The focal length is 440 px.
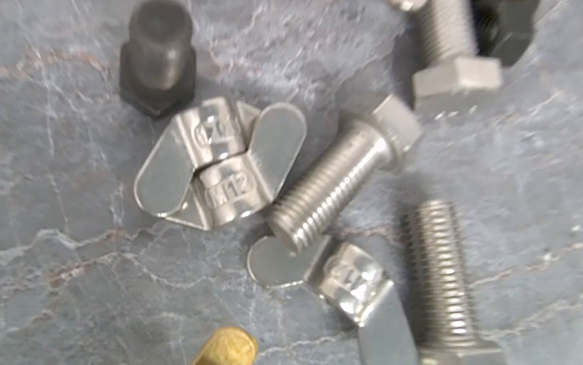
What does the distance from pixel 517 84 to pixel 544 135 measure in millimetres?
20

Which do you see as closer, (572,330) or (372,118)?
(372,118)

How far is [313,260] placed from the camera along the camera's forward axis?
13.9 centimetres

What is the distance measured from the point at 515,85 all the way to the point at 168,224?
0.447ft

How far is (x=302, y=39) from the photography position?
0.157m

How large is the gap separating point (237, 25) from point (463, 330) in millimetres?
112

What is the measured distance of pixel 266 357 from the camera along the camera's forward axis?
0.141 meters

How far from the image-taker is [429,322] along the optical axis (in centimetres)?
14.7

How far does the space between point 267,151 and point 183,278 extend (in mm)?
45

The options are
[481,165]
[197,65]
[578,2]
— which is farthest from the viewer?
[578,2]

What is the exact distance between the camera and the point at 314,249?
13.9cm

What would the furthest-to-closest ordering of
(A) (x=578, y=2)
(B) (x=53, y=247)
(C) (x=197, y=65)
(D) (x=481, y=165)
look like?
(A) (x=578, y=2)
(D) (x=481, y=165)
(C) (x=197, y=65)
(B) (x=53, y=247)

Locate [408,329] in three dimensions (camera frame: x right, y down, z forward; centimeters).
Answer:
(3.2, 4.0, 14.1)

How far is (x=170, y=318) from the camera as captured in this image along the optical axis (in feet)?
0.433

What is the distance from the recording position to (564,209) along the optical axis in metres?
0.183

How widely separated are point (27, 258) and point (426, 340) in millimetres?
123

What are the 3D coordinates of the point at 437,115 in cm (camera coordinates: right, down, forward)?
(4.9, -2.3, 16.8)

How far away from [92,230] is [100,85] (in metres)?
0.044

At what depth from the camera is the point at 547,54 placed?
18.9cm

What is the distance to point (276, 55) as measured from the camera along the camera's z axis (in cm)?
15.3

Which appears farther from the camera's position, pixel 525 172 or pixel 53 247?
pixel 525 172

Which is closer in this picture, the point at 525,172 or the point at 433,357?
the point at 433,357

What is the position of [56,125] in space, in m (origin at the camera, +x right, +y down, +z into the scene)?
(-0.074, -0.017, 0.126)
